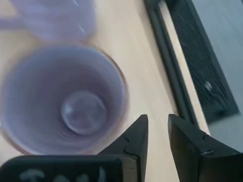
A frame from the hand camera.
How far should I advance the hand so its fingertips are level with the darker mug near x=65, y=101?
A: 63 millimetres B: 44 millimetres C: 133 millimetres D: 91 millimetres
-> D
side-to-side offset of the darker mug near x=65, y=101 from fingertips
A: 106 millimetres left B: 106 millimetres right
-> A
